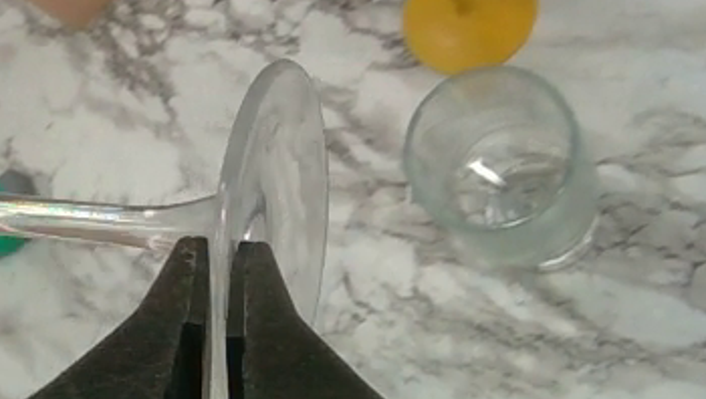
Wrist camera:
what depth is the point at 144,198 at 0.537 m
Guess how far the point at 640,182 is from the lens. 0.433 m
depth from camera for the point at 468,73 0.351 m
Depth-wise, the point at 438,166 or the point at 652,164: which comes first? the point at 438,166
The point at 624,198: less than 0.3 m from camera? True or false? false
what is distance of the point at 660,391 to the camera 0.407 m
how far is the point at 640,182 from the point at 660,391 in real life 0.097 m
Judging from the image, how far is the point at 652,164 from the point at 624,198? 0.021 m
